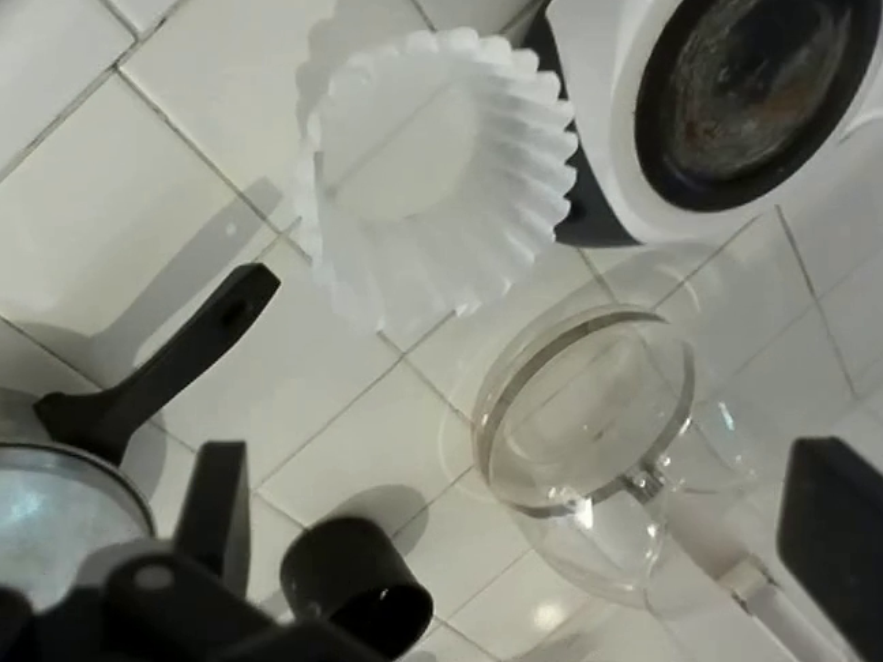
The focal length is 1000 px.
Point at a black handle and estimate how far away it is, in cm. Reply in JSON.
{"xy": [93, 422], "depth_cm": 41.7}
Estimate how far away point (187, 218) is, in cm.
43.7
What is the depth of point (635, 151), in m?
0.456
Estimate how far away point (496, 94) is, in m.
0.448
